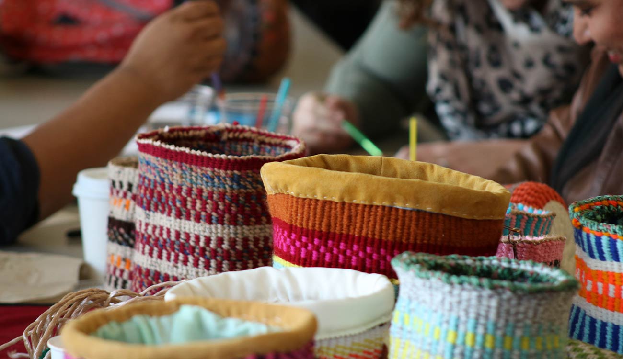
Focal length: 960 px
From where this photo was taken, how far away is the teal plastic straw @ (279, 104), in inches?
It's roughly 50.7 in from the lens.
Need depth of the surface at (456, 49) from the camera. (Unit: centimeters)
Its depth is about 177.5 cm.
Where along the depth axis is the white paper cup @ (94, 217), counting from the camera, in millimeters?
I'd estimate 937 mm.
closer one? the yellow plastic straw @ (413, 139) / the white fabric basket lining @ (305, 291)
The white fabric basket lining is in front.
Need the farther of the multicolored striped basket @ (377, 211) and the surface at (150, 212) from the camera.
The surface at (150, 212) is the farther one.
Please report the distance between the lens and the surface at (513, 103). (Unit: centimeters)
Somewhere near 175.5 cm.
